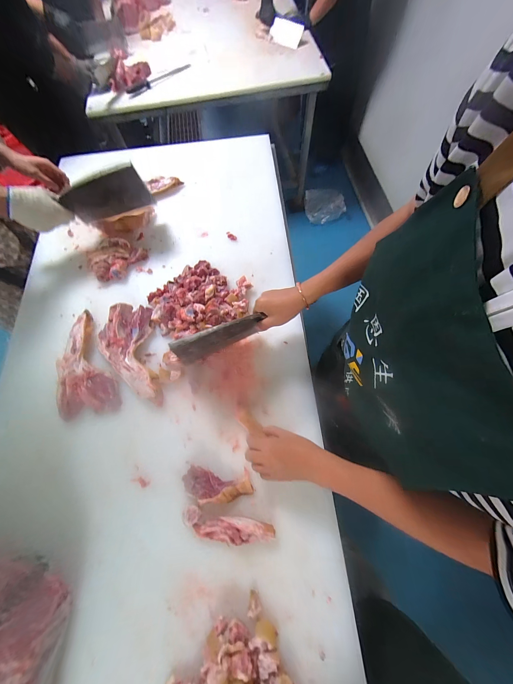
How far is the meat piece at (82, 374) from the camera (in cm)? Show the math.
Opposite edges: (84, 310), (105, 413)
Actual size ≈ 26.1 cm
Size in pixels = √((105 − 84)² + (413 − 310)²) = 105 px
Focal length ≈ 250 px
Distance from the camera = focal length × actual size / size in pixels = 250 × 26.1 / 105 = 62.1 cm
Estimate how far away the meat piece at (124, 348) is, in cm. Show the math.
Opposite edges: (128, 304), (140, 397)
Actual size ≈ 23.3 cm
Size in pixels = √((140 − 128)² + (397 − 304)²) = 94 px
Distance from the camera = focal length × actual size / size in pixels = 250 × 23.3 / 94 = 62.0 cm
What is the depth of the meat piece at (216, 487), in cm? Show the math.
Opposite edges: (183, 483), (253, 490)
Actual size ≈ 14.8 cm
Size in pixels = √((253 − 183)² + (490 − 483)²) = 70 px
Distance from the camera = focal length × actual size / size in pixels = 250 × 14.8 / 70 = 52.9 cm
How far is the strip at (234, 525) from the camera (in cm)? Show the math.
Opposite edges: (183, 515), (274, 538)
Actual size ≈ 18.3 cm
Size in pixels = √((274 − 183)² + (538 − 515)²) = 94 px
Distance from the camera = focal length × actual size / size in pixels = 250 × 18.3 / 94 = 48.7 cm
